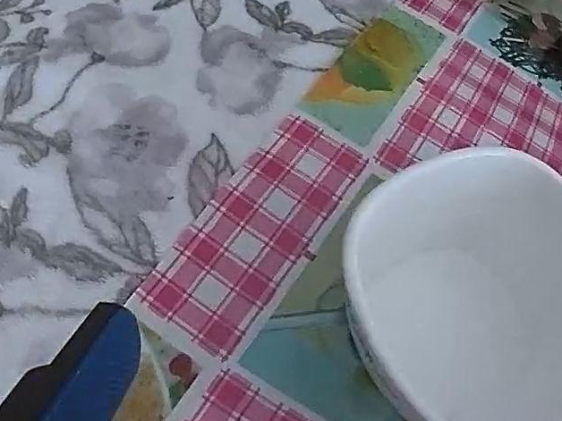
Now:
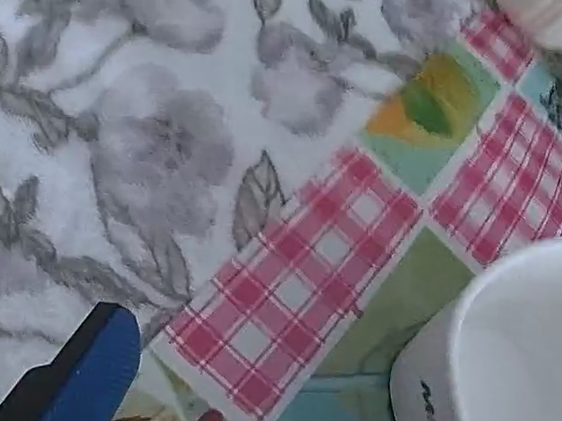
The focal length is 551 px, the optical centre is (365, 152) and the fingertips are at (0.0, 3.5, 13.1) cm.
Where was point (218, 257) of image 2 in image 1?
[178, 226]
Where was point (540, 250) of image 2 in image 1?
[451, 160]
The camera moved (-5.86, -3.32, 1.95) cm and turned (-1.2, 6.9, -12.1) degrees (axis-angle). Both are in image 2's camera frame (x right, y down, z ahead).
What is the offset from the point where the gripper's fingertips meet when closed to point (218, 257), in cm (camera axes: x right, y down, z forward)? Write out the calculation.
Match in image 1: (178, 226)
Lens distortion: small
Corrected for the turn = (178, 226) rotated by (1.2, -6.9, 12.1) degrees = (90, 168)
Parallax in x = 90 − 218 = -128 px
Pixels from centre = 90 − 365 = -275 px
Depth = (focal length × move right − pixels from centre × move ahead) ÷ parallax = (551 × (-5.86) − (-275) × 1.95) ÷ (-128) = (-3228.86 − (-536.25)) ÷ (-128) = -2692.61 ÷ (-128) = 21.0 cm
Right of the camera ≈ -5.8 cm
Down from the camera ≈ 4.2 cm
From the fingertips = (right, down, depth) − fingertips = (-5.8, 4.2, 21.0) − (0.0, 3.5, 13.1) = (-5.8, 0.7, 7.9) cm
Between the fingers? no
